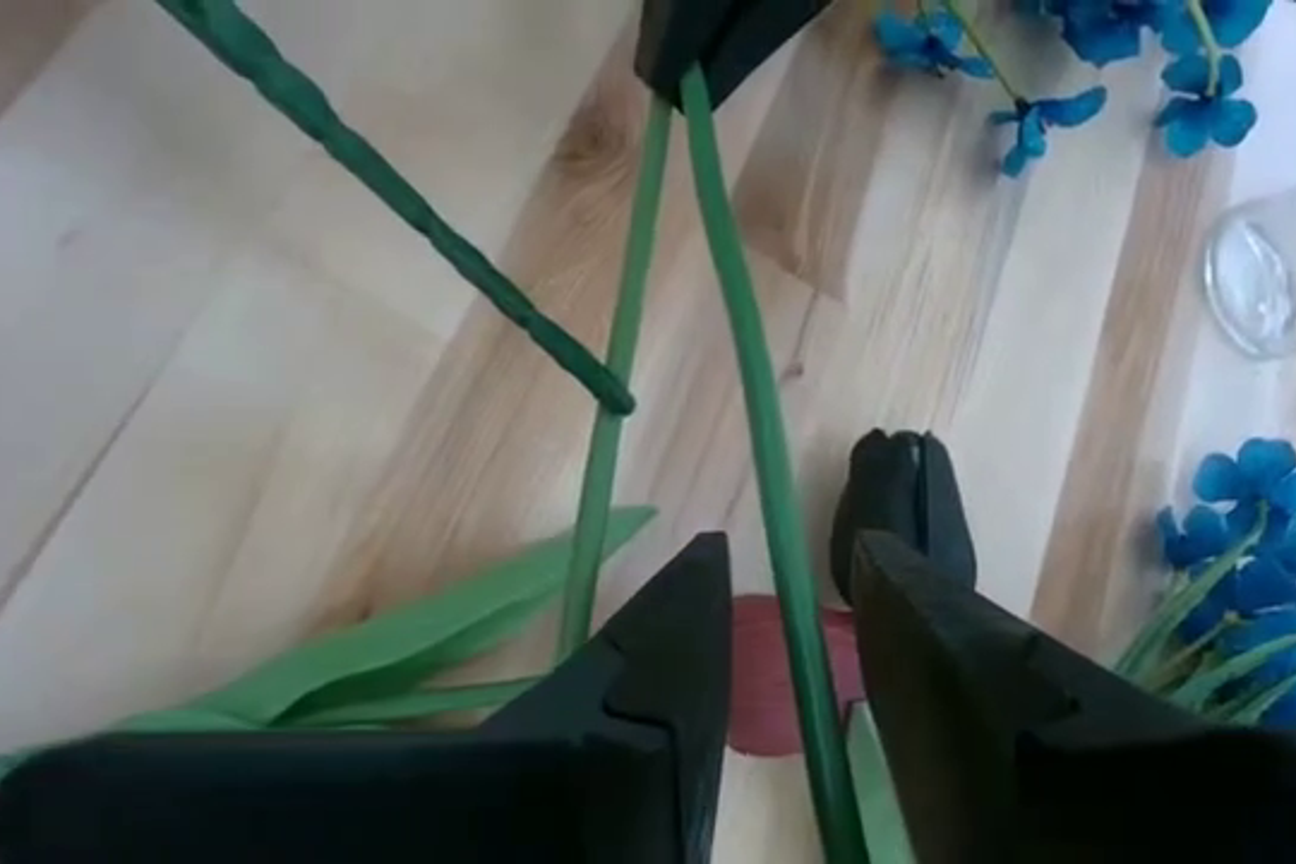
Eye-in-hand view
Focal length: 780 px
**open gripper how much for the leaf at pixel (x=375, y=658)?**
1.5 cm

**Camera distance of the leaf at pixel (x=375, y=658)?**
14.9 cm

